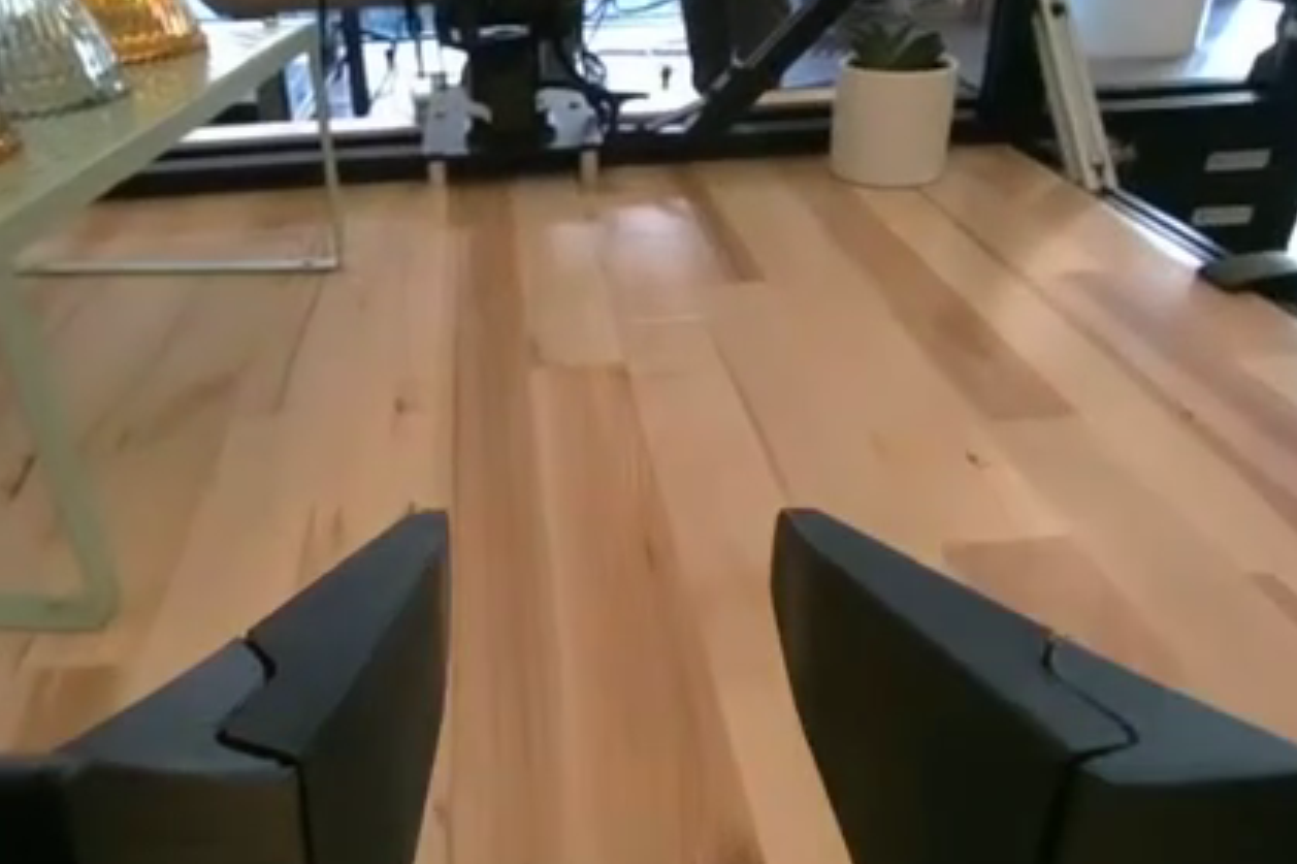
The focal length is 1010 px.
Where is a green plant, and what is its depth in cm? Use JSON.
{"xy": [896, 48], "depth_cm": 66.3}
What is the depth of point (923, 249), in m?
0.58
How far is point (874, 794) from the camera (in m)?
0.08
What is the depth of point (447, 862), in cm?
25.5
